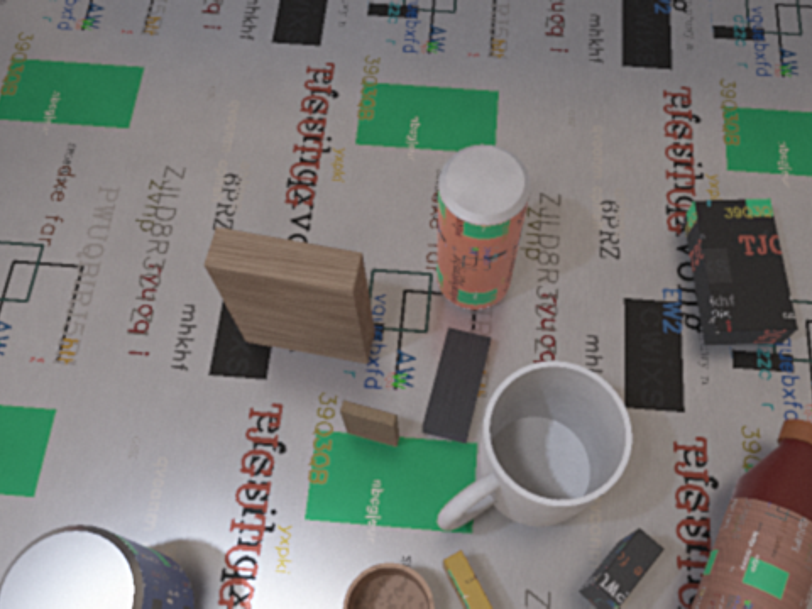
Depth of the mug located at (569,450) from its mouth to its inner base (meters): 0.095
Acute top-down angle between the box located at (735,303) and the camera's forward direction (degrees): 2
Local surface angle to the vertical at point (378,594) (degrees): 90
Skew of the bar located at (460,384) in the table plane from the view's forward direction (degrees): 18
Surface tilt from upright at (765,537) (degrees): 67
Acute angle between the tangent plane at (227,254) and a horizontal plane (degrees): 0
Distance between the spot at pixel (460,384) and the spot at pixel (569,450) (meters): 0.083
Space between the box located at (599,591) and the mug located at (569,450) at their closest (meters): 0.028
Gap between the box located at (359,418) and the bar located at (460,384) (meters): 0.015
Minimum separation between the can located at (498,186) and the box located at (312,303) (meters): 0.054
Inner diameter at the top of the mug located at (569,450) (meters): 0.075
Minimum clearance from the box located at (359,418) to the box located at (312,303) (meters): 0.042
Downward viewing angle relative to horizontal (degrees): 67
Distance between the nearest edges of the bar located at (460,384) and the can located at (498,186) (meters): 0.021
